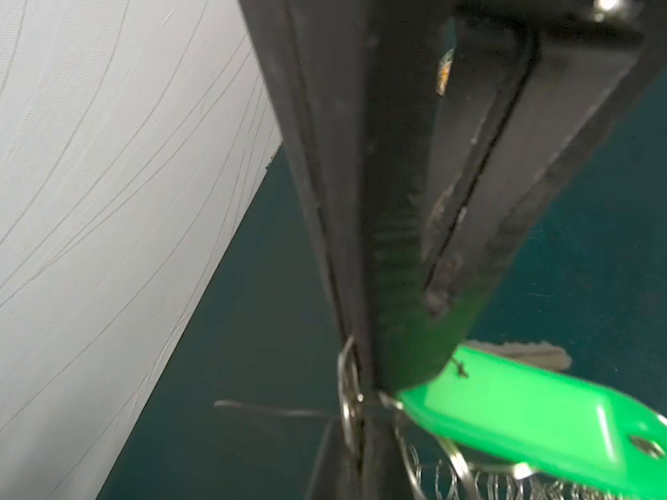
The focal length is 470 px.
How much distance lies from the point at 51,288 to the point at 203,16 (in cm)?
40.1

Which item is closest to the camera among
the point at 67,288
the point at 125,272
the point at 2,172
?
the point at 2,172

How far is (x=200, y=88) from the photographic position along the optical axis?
70.1cm

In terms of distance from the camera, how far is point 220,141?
2.444ft

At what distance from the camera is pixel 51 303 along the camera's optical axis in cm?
62.2

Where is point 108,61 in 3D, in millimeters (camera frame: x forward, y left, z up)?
(601, 287, 229)

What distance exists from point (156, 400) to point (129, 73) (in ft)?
1.393

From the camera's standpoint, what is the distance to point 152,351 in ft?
2.415

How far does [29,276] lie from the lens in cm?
59.7

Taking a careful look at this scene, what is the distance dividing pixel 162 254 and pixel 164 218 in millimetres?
50

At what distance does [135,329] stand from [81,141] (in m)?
0.257

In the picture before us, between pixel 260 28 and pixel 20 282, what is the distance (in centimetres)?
64.3

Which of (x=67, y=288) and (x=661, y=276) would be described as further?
(x=67, y=288)

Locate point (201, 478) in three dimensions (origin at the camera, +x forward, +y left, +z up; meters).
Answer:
(0.618, 0.155, -0.249)

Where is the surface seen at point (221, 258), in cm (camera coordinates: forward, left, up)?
(79.4, 18.0, -0.7)

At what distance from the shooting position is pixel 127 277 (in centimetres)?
68.5

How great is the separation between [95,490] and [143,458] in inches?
3.71

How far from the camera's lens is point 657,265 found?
1.381ft

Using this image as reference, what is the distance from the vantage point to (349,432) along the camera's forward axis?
0.094m

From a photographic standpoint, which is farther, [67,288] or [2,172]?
[67,288]

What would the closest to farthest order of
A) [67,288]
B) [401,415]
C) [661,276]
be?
[401,415], [661,276], [67,288]

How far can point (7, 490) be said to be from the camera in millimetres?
635

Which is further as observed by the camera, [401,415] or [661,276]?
[661,276]
